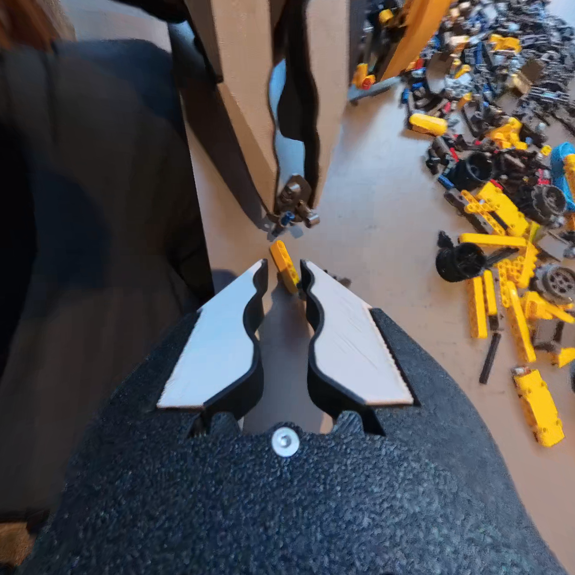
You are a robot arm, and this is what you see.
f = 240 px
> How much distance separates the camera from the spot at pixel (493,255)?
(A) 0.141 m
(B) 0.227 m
B
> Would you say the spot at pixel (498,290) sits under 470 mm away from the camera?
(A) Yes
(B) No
A
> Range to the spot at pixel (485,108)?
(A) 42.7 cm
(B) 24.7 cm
B
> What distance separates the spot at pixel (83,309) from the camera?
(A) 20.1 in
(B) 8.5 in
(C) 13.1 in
B
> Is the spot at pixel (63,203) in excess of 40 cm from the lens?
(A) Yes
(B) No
B
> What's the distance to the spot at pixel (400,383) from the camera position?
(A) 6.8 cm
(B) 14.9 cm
A
